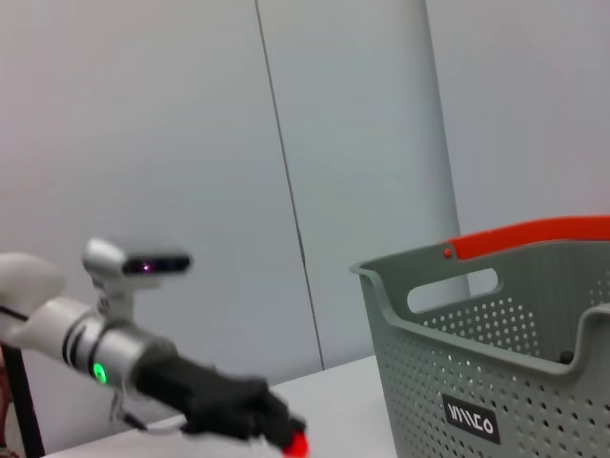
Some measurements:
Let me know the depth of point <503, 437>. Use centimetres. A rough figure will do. Roughly 36 centimetres from the viewpoint.
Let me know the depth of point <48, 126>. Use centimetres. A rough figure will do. Roughly 73 centimetres from the viewpoint.
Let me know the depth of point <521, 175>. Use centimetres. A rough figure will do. Roughly 78 centimetres from the viewpoint.
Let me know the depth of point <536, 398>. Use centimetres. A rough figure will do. Roughly 33 centimetres from the viewpoint.
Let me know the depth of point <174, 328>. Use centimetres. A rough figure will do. Roughly 80 centimetres from the viewpoint.
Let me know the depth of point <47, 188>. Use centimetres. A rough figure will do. Roughly 74 centimetres from the viewpoint.
